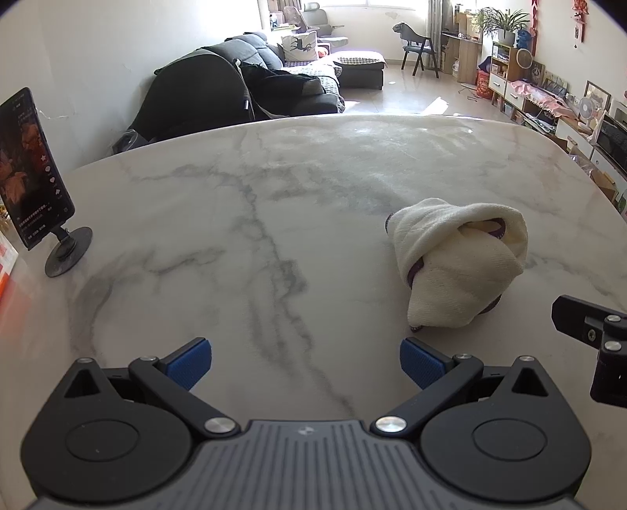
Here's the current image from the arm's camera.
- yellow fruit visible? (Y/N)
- N
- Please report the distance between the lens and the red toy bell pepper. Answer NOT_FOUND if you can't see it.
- NOT_FOUND
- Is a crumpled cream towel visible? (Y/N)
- Y
